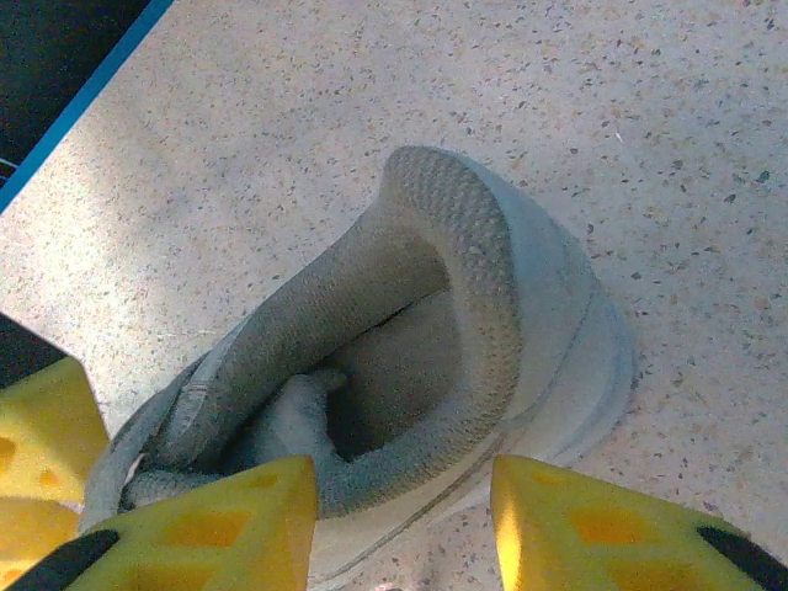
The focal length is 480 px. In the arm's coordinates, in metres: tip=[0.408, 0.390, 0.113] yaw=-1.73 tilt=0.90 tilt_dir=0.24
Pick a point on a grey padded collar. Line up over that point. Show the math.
Grey padded collar: pixel (474, 283)
Going straight down, the gripper lands at: (416, 479)
Error right in the picture ≈ 0.022 m
Error up in the picture ≈ 0.030 m
Picture right, in the arm's axes = (cos(yaw), sin(yaw)) = (cos(-1.73), sin(-1.73)) = (-0.159, -0.987)
Picture up, in the arm's axes = (-sin(yaw), cos(yaw)) = (0.987, -0.159)
Move = error right * picture right + error up * picture up = 0.022 * (-0.159, -0.987) + 0.030 * (0.987, -0.159) = (0.026, -0.026) m
Target = tip + move = (0.408, 0.390) + (0.026, -0.026) = (0.434, 0.364) m
Distance to move = sqrt(0.026^2 + (-0.026)^2) = 0.037 m
Already lined up (within 0.02 m)? 0.037 >= 0.02, so no
